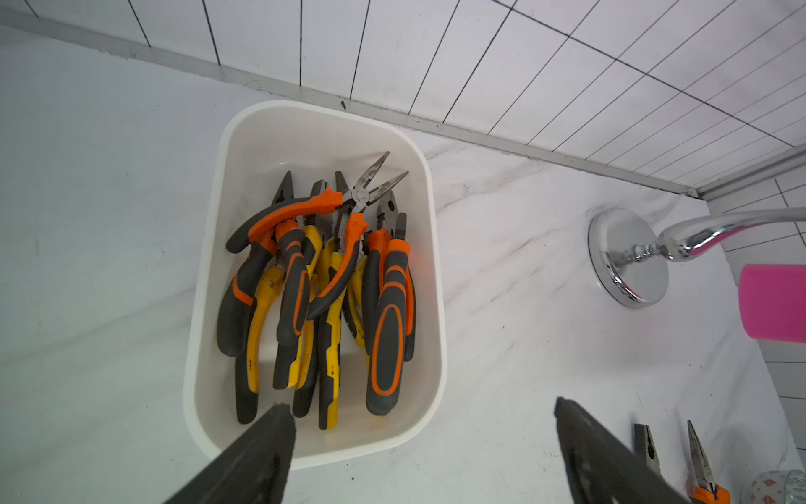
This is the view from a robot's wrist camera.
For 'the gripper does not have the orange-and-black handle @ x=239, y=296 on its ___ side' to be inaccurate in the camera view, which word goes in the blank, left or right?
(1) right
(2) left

(2)

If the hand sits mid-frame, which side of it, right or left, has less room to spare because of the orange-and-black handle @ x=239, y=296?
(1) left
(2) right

(1)

